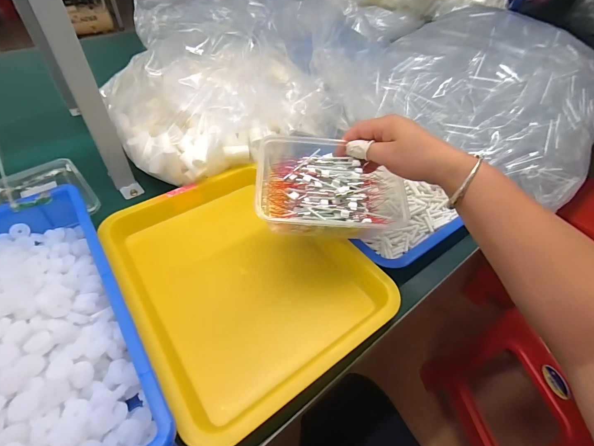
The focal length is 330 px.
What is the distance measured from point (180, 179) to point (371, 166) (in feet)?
0.95

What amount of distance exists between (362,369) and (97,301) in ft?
3.78

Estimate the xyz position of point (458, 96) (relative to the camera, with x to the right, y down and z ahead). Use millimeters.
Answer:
(245, -192, 489)

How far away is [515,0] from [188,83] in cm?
148.1

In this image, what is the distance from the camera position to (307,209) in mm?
356

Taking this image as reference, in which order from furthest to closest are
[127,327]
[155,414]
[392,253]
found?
1. [392,253]
2. [127,327]
3. [155,414]

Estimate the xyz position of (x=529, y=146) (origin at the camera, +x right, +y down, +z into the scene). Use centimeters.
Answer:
(32.8, -10.8, 45.9)

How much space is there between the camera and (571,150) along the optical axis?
0.50 meters

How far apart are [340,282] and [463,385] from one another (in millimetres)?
659

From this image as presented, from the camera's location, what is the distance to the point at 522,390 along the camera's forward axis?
2.729 ft

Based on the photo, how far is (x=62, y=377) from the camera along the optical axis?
11.22 inches

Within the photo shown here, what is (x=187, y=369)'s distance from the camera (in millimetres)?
350

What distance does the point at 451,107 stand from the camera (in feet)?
1.62

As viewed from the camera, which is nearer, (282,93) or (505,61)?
(282,93)

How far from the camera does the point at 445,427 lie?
0.94 m

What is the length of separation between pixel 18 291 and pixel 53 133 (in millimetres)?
533

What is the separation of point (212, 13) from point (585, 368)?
3.416ft

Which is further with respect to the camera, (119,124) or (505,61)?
(505,61)

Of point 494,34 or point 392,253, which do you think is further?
point 494,34

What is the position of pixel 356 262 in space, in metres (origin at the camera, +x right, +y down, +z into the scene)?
(0.075, 0.050, 0.414)

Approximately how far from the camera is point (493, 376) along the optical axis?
89.1 centimetres

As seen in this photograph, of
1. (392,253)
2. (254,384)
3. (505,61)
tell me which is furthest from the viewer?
(505,61)

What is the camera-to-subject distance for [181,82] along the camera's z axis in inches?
19.44
